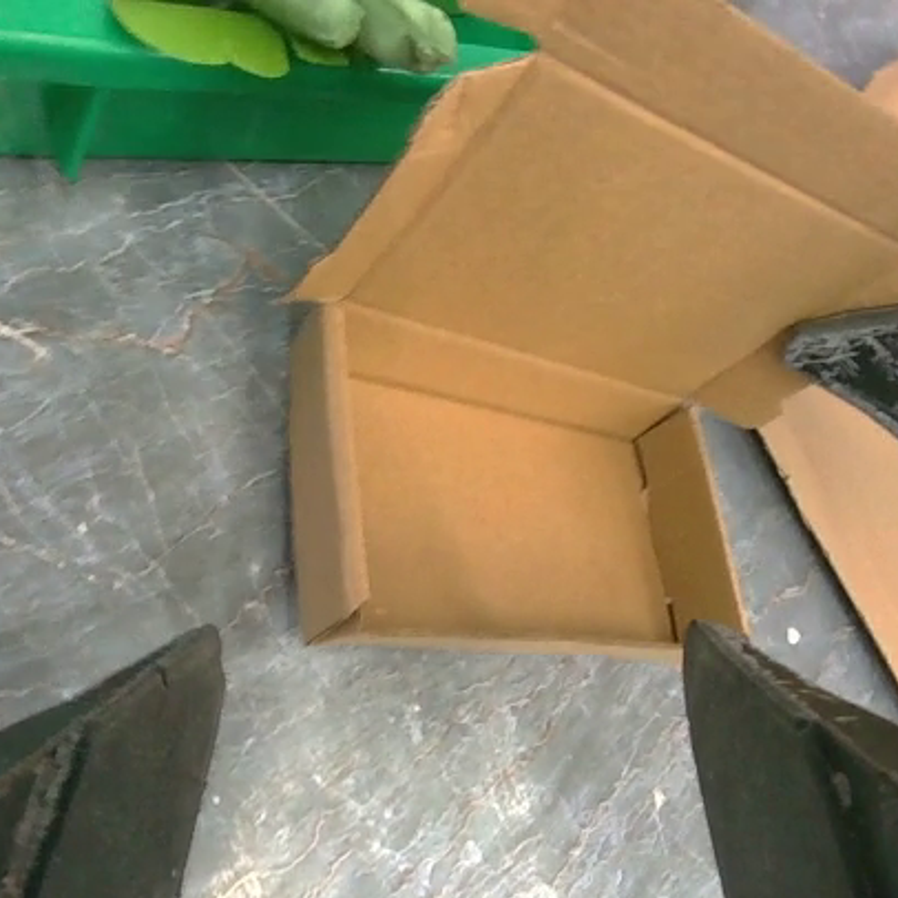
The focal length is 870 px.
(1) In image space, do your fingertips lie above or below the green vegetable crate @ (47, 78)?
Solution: Below
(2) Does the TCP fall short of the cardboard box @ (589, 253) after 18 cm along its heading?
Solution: No
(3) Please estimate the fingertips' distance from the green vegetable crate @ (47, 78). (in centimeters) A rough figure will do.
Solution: About 13 cm
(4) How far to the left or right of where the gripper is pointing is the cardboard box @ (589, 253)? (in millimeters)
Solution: Right: 33 mm
